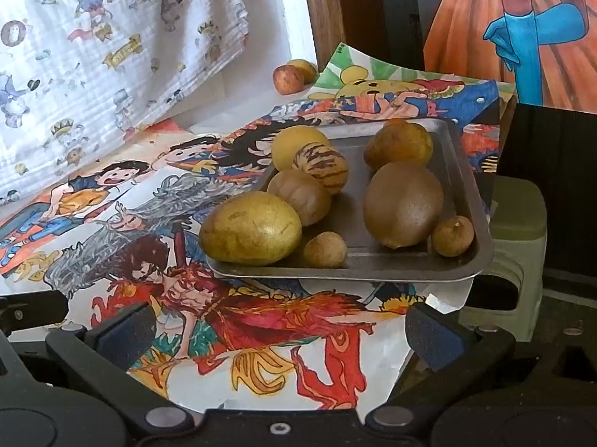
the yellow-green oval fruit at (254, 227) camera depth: 25.4 cm
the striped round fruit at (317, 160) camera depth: 32.4 cm
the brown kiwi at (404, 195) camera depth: 24.9 cm
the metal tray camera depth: 26.3 cm
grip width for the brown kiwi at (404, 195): 5.5 cm
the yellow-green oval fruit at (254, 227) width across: 6.8 cm
